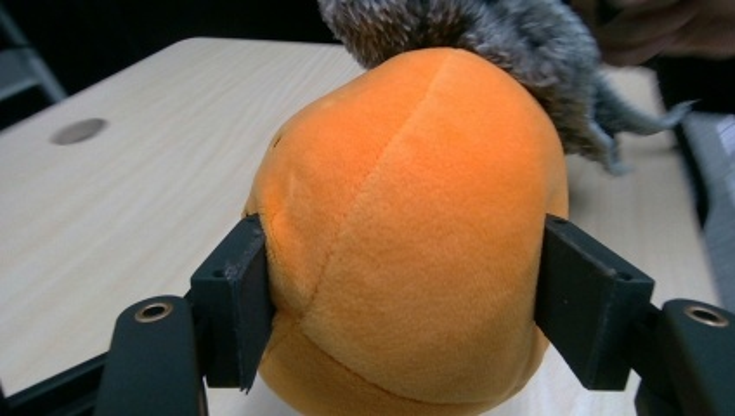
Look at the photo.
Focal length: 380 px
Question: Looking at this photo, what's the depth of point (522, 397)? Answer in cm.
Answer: Close to 16.4 cm.

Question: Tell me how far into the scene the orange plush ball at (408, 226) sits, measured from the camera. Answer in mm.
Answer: 72 mm or so.

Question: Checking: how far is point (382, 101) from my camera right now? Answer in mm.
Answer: Roughly 81 mm from the viewpoint.

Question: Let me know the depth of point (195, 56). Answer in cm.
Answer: Roughly 49.8 cm.

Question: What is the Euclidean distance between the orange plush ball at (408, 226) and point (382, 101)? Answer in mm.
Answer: Close to 28 mm.

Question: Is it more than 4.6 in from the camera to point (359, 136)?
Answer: no

